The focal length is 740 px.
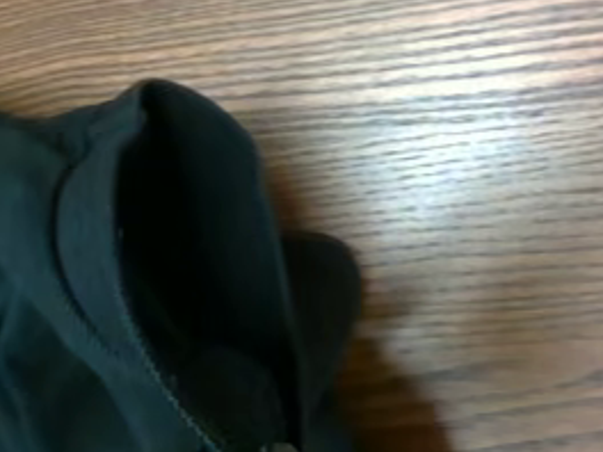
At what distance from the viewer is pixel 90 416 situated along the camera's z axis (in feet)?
0.903

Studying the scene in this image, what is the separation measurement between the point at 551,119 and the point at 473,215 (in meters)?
0.039

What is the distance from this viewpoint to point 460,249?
0.251 m

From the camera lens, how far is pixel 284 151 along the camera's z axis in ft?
0.866

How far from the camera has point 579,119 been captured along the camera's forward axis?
243 millimetres

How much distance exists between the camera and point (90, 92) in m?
0.280

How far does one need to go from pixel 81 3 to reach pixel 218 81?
2.58 inches

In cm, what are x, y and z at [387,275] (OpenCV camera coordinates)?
(2.9, 1.7, 25.7)

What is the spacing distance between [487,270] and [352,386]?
2.39 inches

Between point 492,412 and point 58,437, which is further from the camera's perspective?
point 58,437

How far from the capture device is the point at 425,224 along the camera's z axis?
0.254m

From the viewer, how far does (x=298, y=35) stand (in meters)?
0.262

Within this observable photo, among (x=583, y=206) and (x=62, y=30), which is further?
(x=62, y=30)

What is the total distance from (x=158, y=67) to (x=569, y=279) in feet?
0.530

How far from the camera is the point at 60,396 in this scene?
0.912ft

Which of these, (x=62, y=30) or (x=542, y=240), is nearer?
(x=542, y=240)

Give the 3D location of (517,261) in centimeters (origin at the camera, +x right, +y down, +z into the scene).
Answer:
(7.0, 1.1, 24.7)

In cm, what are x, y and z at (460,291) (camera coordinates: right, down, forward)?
(5.2, 2.2, 25.1)

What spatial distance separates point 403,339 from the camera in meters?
0.256

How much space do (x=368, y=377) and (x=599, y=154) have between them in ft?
0.344

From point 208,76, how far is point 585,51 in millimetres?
128
